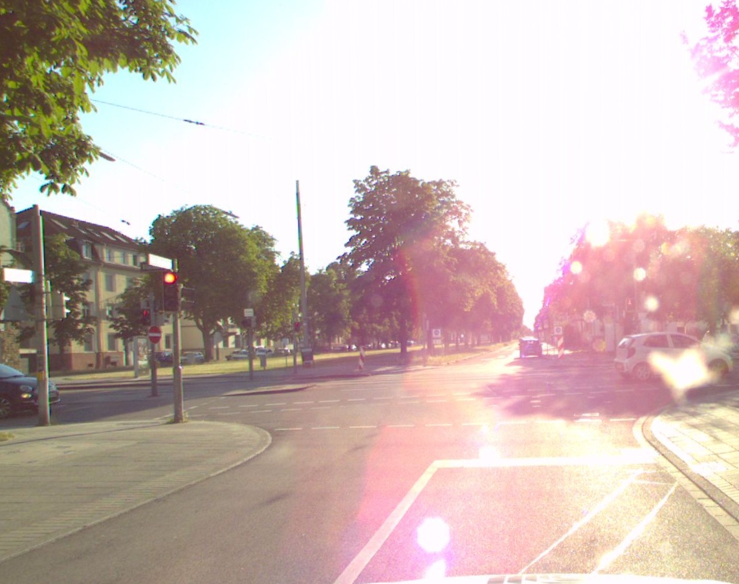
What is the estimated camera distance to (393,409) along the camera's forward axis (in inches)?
576

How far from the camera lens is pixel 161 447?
10099mm

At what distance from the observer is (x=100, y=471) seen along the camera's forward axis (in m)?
8.31

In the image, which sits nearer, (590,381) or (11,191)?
(11,191)

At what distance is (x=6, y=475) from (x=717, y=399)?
38.9ft

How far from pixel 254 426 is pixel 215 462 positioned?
392cm

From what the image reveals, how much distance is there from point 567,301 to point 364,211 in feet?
61.2

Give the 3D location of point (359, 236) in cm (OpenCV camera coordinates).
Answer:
(-19, -365, 4430)

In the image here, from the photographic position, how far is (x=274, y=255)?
78896 millimetres

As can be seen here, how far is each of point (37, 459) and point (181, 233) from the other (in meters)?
58.6

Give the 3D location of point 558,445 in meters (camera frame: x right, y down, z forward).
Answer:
(2.66, 2.14, 8.39)

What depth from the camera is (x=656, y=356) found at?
17281 mm

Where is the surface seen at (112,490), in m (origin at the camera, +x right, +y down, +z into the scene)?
(-2.54, 2.06, 7.30)

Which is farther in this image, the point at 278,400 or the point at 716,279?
the point at 716,279

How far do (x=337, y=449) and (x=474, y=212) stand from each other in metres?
45.9

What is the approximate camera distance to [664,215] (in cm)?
3621

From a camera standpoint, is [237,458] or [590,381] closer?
[237,458]

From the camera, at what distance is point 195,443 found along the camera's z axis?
34.1 ft

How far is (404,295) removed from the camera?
42597 millimetres

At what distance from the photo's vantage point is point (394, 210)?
1693 inches

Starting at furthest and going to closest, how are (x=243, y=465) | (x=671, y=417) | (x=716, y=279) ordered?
(x=716, y=279) → (x=671, y=417) → (x=243, y=465)

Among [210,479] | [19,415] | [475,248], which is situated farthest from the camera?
[475,248]

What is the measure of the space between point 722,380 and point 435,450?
11.4 m
